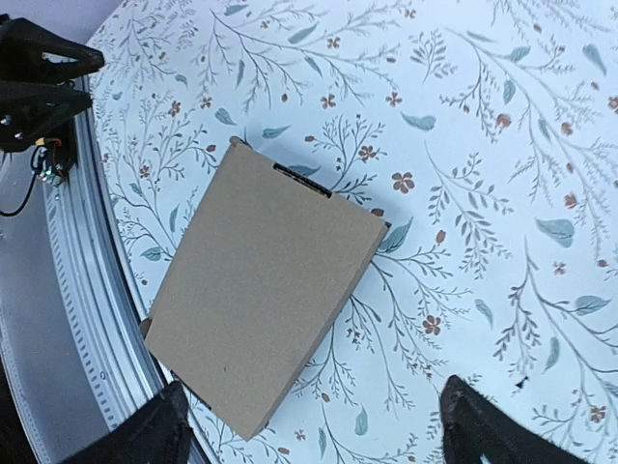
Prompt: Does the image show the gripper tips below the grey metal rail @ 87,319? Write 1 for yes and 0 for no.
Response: 1

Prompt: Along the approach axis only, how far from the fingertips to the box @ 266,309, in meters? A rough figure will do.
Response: 0.12m

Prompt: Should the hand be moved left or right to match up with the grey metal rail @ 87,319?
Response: left

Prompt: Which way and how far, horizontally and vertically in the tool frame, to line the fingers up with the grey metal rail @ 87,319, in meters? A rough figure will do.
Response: left: 0.29m, down: 0.16m

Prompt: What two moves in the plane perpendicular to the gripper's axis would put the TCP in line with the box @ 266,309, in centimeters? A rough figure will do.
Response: left: 3cm, down: 6cm

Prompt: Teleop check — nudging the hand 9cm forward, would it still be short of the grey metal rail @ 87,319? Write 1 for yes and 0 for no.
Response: 1

